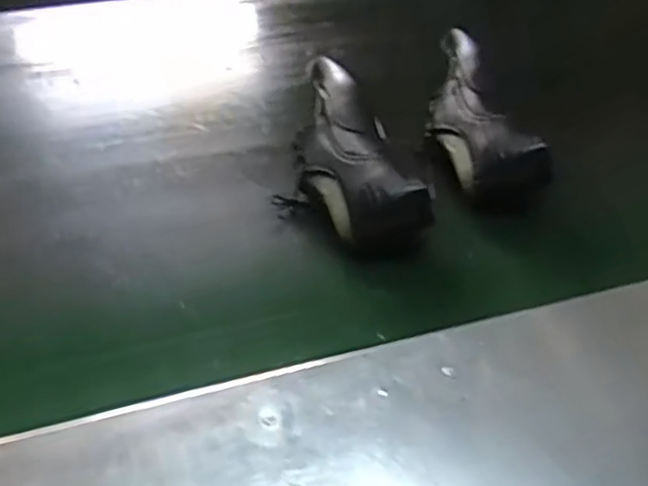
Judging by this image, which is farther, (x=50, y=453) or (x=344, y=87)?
(x=344, y=87)

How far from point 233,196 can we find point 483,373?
13.18 inches

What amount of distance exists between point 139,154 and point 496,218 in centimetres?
41.4

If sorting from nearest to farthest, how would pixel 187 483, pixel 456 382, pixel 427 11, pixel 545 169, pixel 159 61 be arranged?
pixel 187 483, pixel 456 382, pixel 545 169, pixel 427 11, pixel 159 61

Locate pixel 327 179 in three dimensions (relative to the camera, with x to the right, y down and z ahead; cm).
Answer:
(0.3, -6.6, 71.6)

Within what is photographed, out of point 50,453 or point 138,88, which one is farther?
point 138,88

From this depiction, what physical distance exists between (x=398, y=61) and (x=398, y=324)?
128.4cm

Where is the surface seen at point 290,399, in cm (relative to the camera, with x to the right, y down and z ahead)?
(-2.7, 12.6, 55.3)

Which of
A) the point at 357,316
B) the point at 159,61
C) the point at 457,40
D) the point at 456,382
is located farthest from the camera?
the point at 159,61

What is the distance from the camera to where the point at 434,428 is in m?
0.54

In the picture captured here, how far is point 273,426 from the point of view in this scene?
0.53m

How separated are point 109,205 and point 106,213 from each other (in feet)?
0.04

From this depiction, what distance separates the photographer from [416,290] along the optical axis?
0.69 m

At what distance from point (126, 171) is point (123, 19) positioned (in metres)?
1.54

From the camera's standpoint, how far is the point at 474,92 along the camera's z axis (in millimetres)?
808

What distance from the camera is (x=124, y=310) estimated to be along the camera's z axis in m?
0.66

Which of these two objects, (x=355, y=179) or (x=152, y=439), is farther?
(x=355, y=179)

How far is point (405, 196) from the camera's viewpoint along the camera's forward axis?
67.4cm

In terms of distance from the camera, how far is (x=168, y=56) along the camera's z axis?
7.248 ft

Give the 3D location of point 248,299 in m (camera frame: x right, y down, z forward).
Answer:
(-0.073, 0.054, 0.662)

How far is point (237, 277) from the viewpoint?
67.7cm

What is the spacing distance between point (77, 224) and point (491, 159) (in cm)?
45.1

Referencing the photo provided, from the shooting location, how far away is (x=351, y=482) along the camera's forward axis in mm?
506
